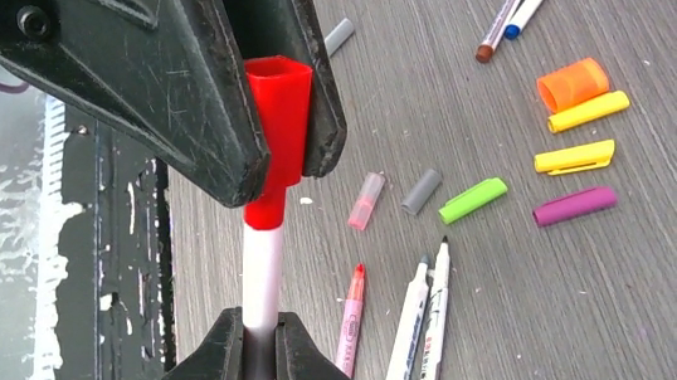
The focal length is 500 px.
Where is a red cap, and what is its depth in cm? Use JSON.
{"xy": [278, 79], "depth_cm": 8.9}
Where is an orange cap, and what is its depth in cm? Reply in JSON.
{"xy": [580, 81], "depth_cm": 30.1}
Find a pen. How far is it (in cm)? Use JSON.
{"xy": [432, 351], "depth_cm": 29.3}
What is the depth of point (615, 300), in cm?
27.3
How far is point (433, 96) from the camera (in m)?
0.350
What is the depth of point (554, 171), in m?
0.301
